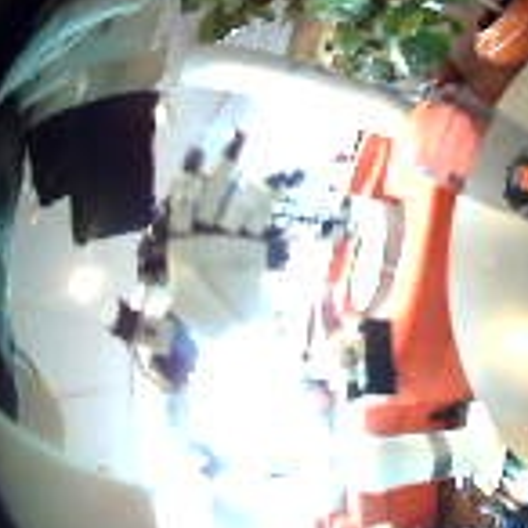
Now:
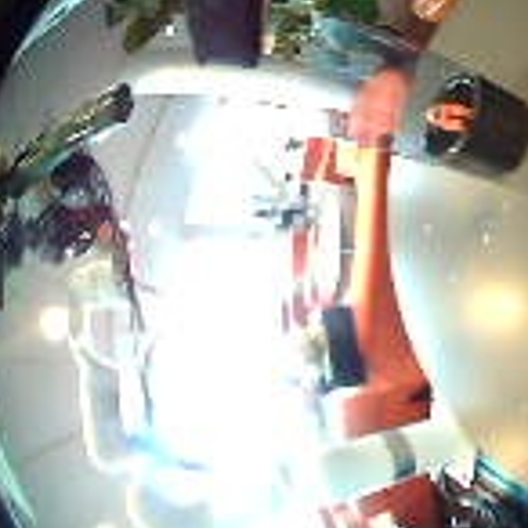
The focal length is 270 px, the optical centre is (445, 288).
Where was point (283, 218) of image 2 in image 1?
[323, 227]
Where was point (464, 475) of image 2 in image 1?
[489, 482]
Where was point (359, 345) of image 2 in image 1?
[394, 357]
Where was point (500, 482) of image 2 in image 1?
[525, 490]
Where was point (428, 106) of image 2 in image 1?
[511, 167]
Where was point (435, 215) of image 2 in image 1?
[496, 254]
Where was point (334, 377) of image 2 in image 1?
[367, 384]
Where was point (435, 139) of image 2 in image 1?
[513, 196]
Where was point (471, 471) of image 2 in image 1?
[497, 480]
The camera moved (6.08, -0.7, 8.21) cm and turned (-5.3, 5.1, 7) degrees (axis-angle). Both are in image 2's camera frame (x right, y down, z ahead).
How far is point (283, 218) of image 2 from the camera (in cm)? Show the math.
Match in image 1: (323, 227)
Lens distortion: too large to triangulate
Depth ~ 400.8 cm
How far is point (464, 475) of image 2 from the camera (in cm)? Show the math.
Match in image 1: (489, 482)
Lens distortion: too large to triangulate
Depth ~ 48.0 cm
